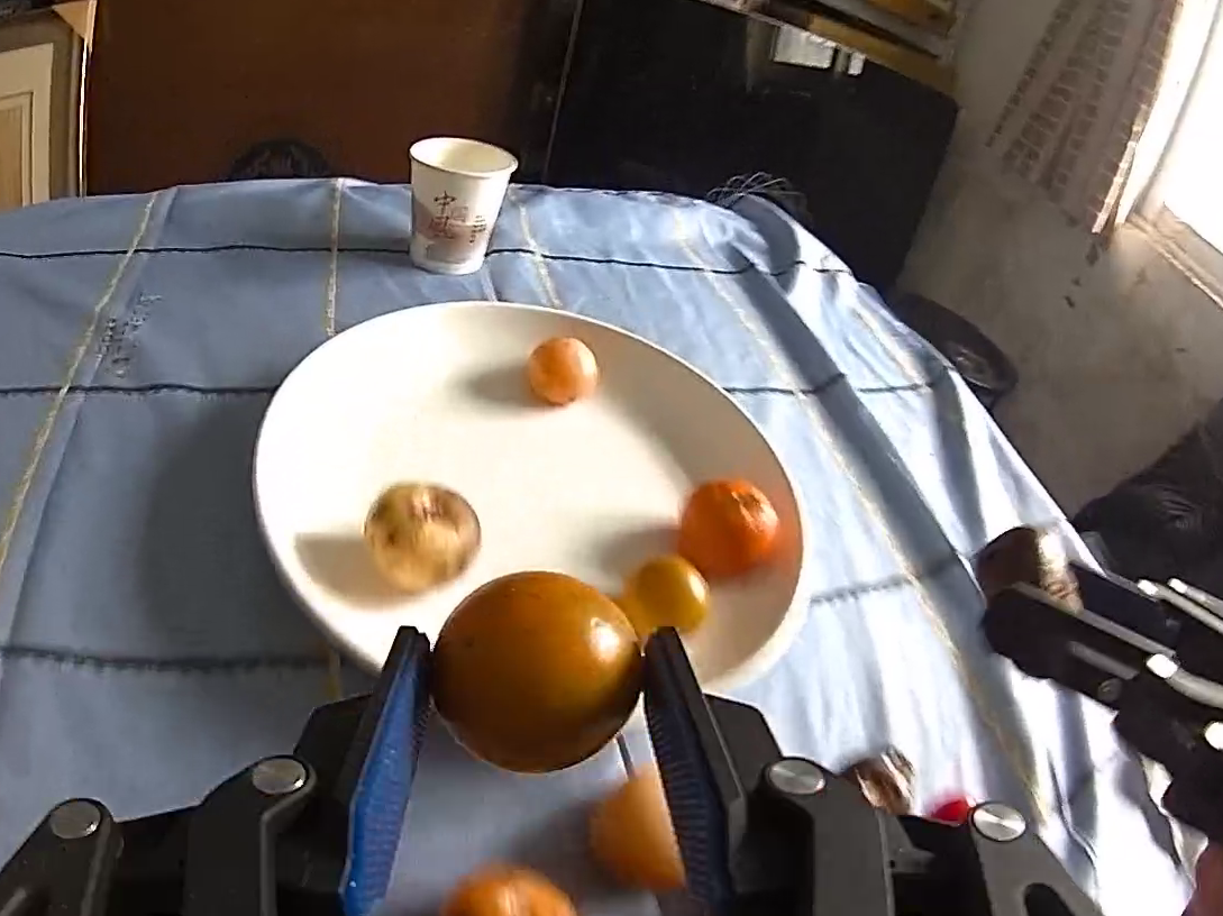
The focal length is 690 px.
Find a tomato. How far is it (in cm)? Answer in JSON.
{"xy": [728, 520], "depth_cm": 29.9}
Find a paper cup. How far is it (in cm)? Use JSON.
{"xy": [461, 175], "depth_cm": 41.8}
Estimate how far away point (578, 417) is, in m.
0.38
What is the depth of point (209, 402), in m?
0.34
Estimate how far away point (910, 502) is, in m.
0.39
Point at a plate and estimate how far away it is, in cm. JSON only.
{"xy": [422, 393], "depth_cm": 36.3}
